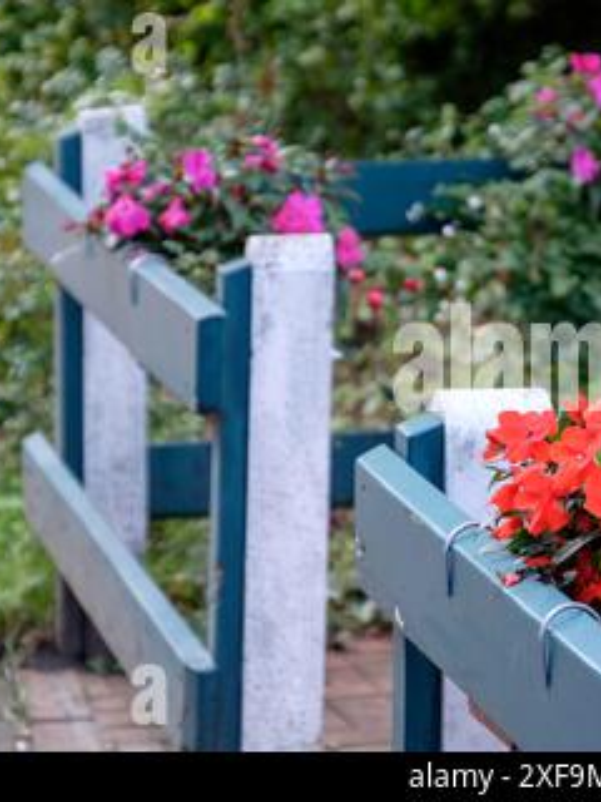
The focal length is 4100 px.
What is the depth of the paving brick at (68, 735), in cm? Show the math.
Opposite edges: (32, 735), (99, 735)
Real span ~ 14.4 cm
Apparent span = 99 - 32 = 67 px
Depth = focal length * real span / apparent span = 4100 * 14.4 / 67 = 881.2 cm
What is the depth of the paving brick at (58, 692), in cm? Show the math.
Opposite edges: (21, 695), (86, 695)
Real span ~ 14.7 cm
Apparent span = 86 - 21 = 65 px
Depth = focal length * real span / apparent span = 4100 * 14.7 / 65 = 927.2 cm
